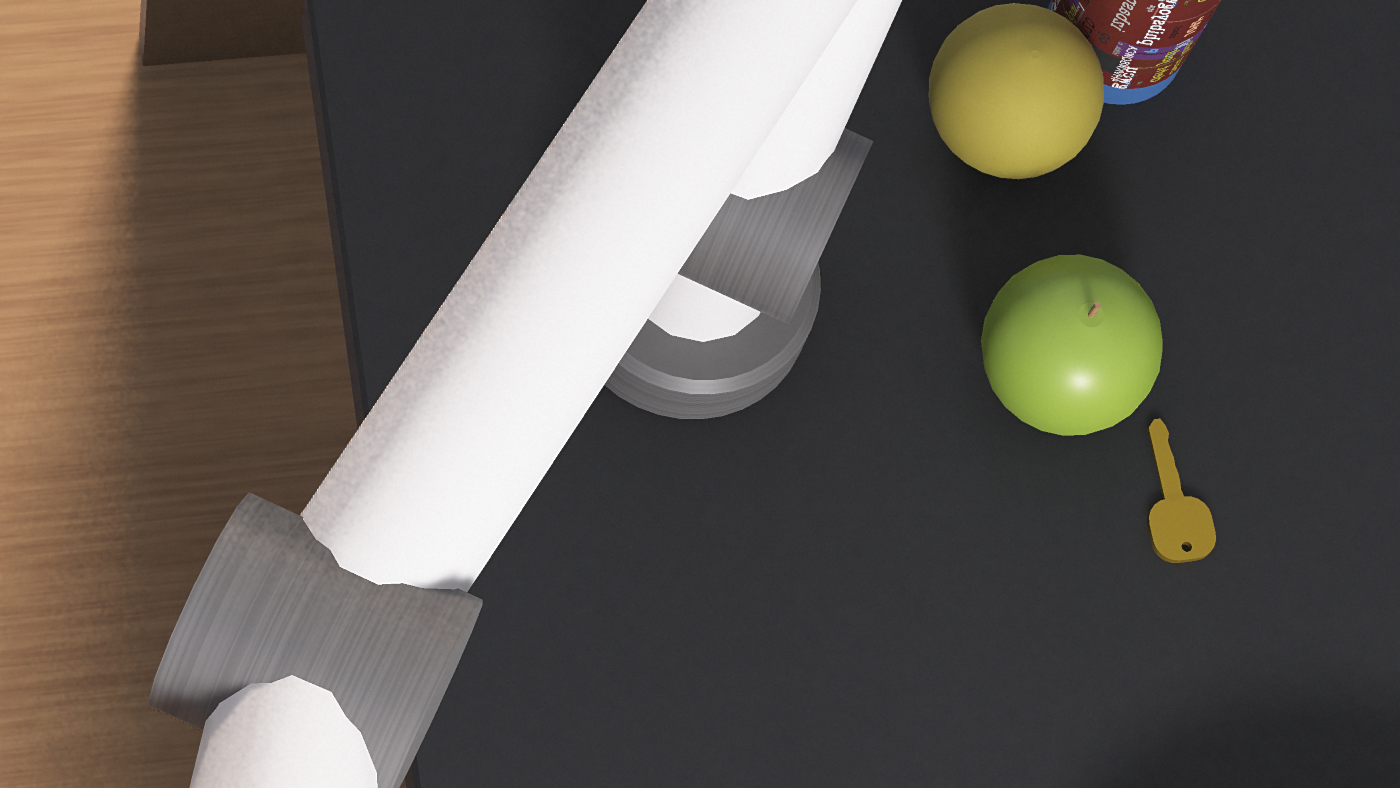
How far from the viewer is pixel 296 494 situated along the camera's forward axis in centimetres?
232.9

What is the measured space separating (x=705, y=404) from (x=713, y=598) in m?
0.072

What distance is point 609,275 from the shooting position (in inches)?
49.89

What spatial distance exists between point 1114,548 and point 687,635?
167 millimetres

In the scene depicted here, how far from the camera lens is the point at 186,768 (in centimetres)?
226.7

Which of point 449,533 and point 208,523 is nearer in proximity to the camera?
point 449,533

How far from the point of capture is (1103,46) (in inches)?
63.40

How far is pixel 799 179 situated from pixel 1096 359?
158 millimetres

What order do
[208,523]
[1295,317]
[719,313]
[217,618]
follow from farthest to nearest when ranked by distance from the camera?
[208,523] > [1295,317] > [719,313] > [217,618]

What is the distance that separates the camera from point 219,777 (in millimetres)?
1213

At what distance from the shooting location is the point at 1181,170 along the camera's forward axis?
1644 mm

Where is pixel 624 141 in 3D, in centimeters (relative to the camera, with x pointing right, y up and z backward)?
(-2.3, 7.6, -127.4)

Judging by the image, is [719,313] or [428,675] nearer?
[428,675]

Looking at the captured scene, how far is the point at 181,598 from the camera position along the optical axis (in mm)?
2299

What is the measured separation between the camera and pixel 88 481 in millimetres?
2315

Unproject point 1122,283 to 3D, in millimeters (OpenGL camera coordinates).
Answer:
(156, 41, -1561)

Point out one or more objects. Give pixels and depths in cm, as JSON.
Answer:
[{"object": "ball", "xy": [1016, 91], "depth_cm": 157.5}]

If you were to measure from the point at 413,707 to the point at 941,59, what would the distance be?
0.466m
